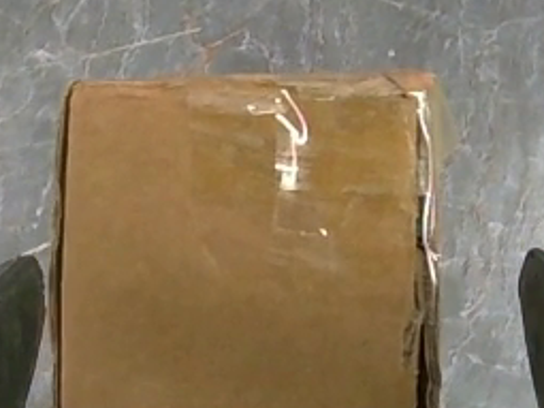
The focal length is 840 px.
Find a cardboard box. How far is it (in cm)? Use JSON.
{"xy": [246, 261], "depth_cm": 15.6}
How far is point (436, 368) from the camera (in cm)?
15.6
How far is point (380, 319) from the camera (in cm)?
15.3
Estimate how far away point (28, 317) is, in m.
0.142
